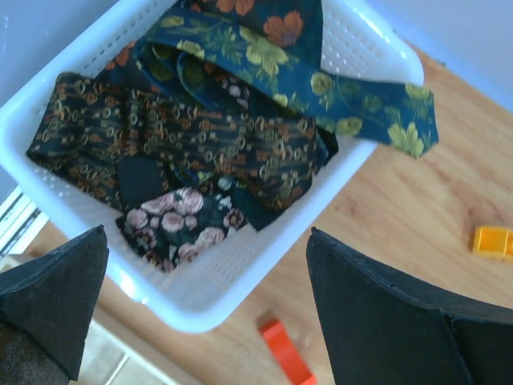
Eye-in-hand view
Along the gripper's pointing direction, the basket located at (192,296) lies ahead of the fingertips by 4.8 cm.
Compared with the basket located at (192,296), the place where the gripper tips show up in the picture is higher.
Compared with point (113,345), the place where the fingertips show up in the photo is higher.
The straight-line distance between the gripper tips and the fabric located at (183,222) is 22.8 cm.
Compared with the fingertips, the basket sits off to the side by 1.4 cm to the left.
